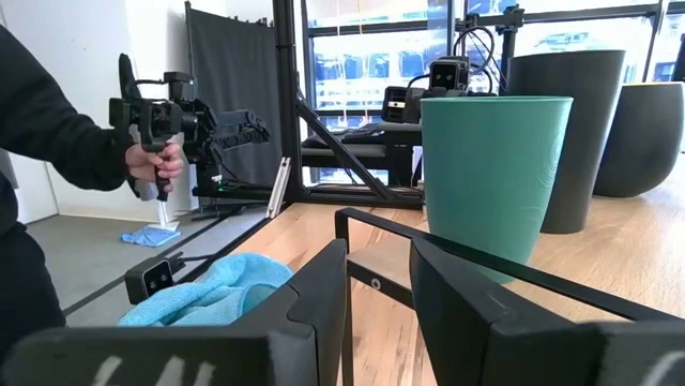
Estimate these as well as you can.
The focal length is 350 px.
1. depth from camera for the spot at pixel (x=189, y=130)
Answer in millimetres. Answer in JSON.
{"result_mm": 795}
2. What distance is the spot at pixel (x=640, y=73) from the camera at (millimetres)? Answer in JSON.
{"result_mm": 3566}
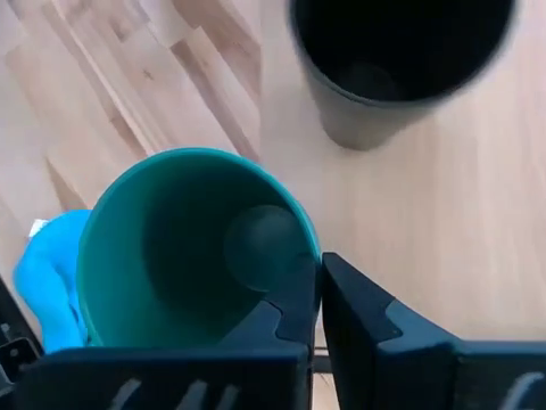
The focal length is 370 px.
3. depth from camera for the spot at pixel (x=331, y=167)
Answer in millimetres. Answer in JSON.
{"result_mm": 256}
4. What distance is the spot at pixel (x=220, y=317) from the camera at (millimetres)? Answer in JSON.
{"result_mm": 143}
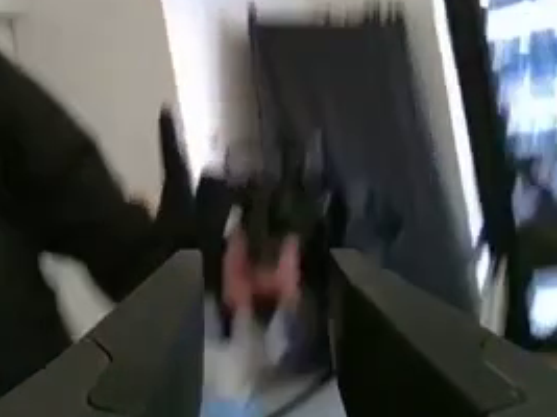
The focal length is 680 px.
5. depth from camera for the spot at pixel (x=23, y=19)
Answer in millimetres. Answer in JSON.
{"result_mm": 3683}
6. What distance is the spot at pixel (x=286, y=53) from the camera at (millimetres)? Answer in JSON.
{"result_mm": 3495}
